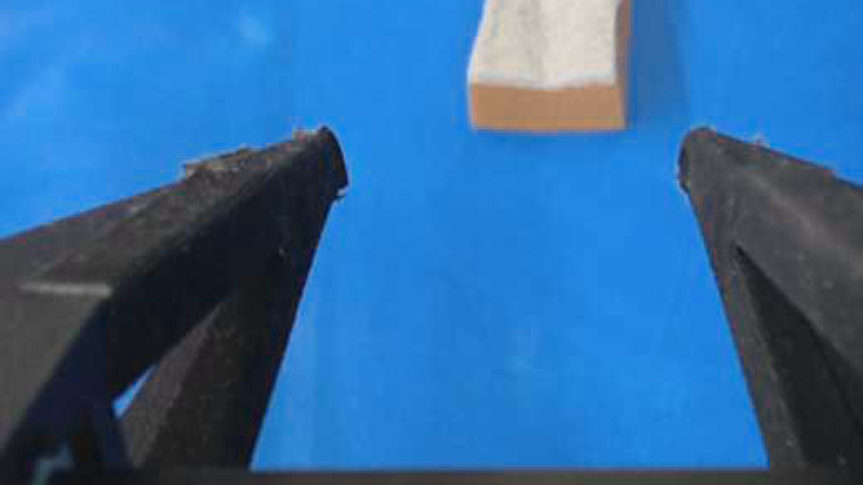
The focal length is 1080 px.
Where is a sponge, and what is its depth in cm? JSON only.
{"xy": [551, 9], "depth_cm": 41.3}
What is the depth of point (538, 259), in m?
0.37
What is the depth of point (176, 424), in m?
0.12
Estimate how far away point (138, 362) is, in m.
0.09
